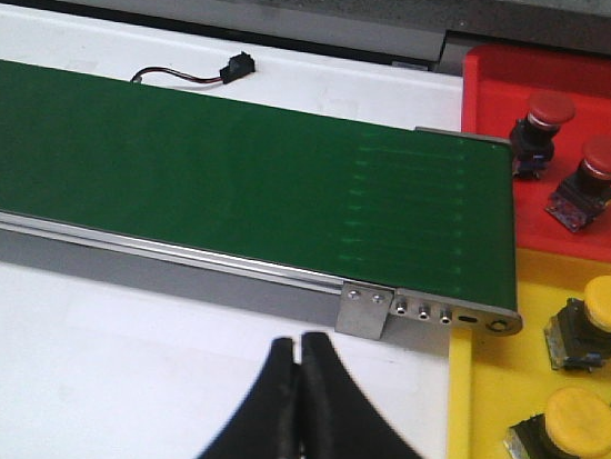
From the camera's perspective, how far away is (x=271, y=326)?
0.409 metres

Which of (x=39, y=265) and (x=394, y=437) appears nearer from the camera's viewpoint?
(x=394, y=437)

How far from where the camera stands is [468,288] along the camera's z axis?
35.3 cm

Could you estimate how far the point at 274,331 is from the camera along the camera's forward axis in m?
0.407

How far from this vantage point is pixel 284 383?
3.56 inches

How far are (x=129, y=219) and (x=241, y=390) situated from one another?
0.141m

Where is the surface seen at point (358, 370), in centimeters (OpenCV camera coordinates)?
(3.8, 10.1, 39.3)

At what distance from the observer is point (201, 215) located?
37.9 cm

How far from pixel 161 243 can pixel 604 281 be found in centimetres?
28.6

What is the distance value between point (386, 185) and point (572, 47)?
27.2cm

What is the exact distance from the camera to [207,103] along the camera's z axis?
445 mm

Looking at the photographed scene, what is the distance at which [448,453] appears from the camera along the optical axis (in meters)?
0.340

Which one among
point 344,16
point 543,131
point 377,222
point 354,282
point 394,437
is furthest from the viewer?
point 344,16

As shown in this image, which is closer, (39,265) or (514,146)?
(39,265)

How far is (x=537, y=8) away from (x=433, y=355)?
0.333 metres

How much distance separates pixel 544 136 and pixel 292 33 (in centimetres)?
28.9

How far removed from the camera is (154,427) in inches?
14.25

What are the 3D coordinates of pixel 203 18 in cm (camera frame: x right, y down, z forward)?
(-11.3, -23.4, 60.7)

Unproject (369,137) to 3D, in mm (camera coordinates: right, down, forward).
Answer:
(50, -72, 431)

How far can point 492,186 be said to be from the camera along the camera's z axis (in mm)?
406

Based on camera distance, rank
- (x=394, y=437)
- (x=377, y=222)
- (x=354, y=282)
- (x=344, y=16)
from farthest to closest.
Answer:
(x=344, y=16), (x=377, y=222), (x=354, y=282), (x=394, y=437)

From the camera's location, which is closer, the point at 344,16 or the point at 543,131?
the point at 543,131

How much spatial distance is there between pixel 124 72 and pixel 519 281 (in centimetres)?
43.4
